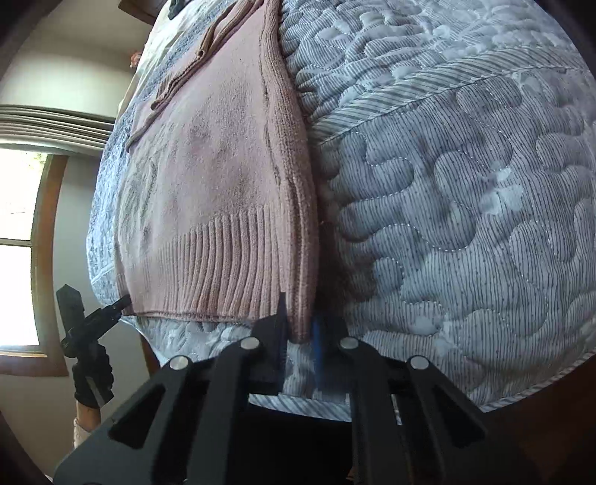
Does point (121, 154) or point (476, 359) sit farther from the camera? Point (121, 154)
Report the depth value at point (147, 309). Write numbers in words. Twenty-five centimetres
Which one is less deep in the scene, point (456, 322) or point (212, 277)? Point (456, 322)
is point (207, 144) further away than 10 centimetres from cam Yep
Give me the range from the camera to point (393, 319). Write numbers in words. Nine centimetres
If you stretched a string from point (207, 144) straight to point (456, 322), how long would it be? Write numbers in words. Twenty-two centimetres
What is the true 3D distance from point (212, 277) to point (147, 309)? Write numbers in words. Eighteen centimetres
